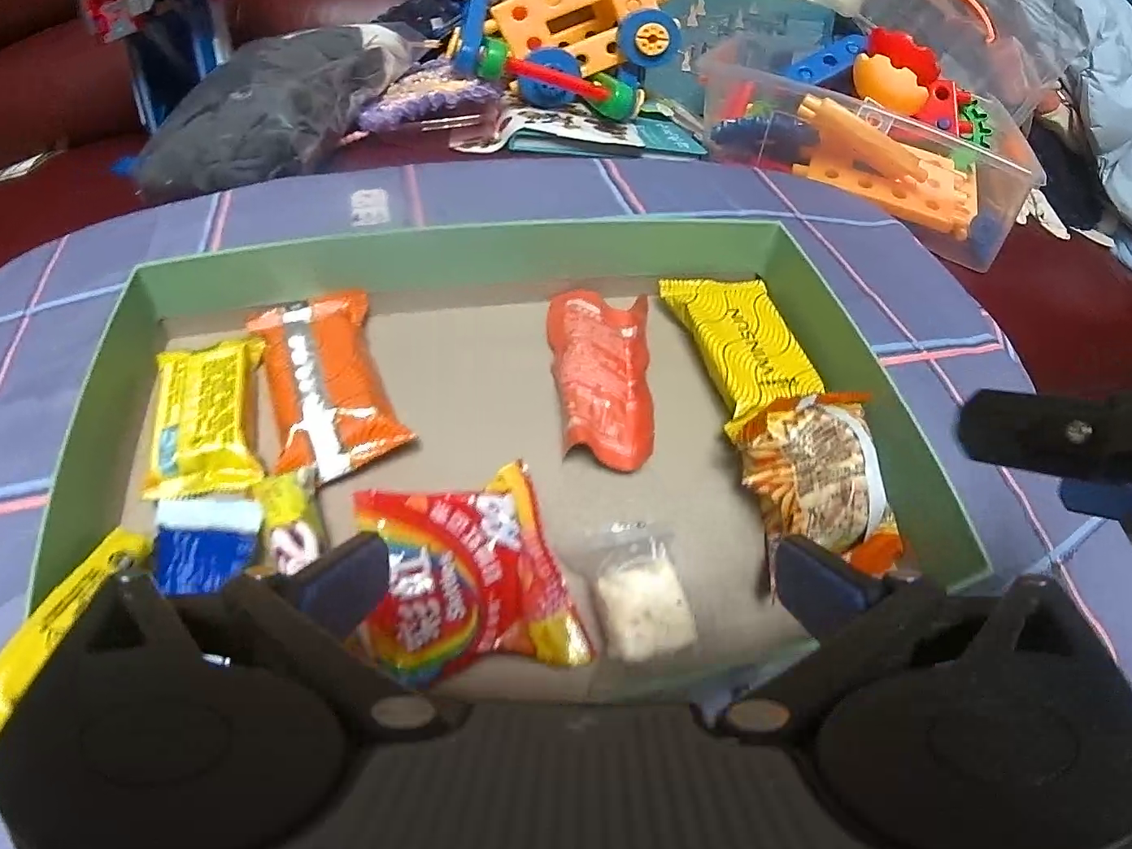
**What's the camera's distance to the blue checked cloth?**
About 46.8 centimetres

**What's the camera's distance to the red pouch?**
About 29.2 centimetres

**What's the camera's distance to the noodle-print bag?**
About 23.7 centimetres

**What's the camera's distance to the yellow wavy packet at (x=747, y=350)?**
About 31.1 centimetres

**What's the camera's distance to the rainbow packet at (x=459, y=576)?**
About 21.0 centimetres

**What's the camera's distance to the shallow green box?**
About 31.4 centimetres

